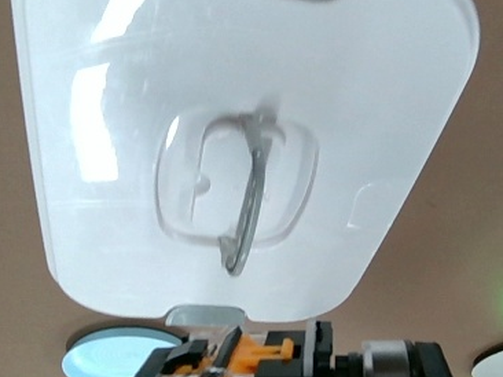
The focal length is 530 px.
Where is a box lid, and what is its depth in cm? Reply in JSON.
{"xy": [231, 74], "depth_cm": 28.2}
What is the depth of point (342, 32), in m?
0.270
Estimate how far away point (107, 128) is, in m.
0.297
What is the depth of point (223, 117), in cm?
30.3
